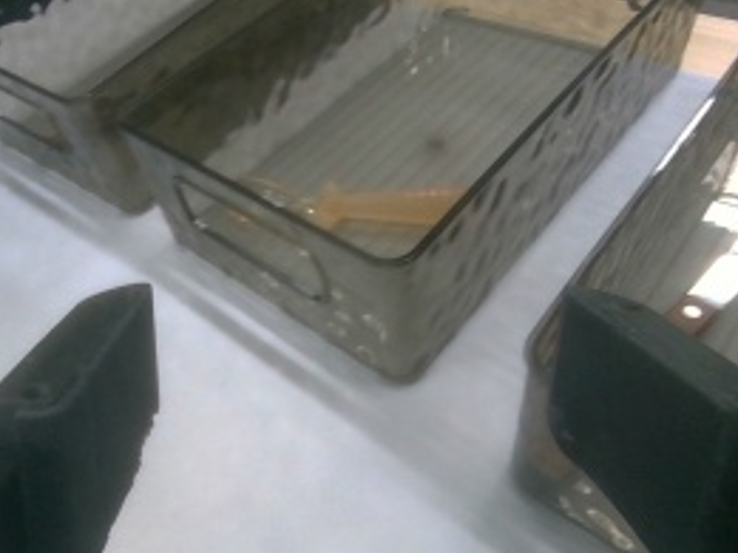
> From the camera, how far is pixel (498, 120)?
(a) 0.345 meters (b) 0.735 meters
a
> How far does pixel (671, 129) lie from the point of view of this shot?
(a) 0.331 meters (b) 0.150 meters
a
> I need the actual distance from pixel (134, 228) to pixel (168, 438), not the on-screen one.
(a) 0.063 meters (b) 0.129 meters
b
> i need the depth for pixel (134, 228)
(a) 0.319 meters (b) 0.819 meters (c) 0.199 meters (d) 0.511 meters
a
